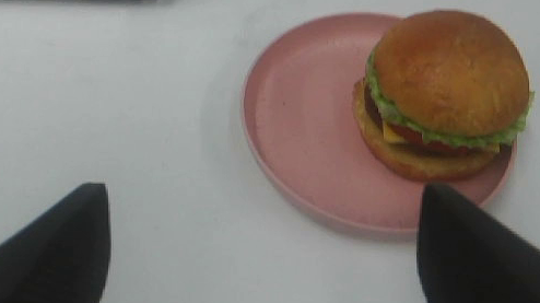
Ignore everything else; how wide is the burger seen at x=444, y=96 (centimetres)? I'd estimate 12.5 centimetres.
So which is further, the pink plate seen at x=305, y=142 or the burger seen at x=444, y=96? The farther one is the pink plate.
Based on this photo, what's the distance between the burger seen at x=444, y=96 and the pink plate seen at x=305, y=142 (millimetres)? About 122 millimetres, straight-line.
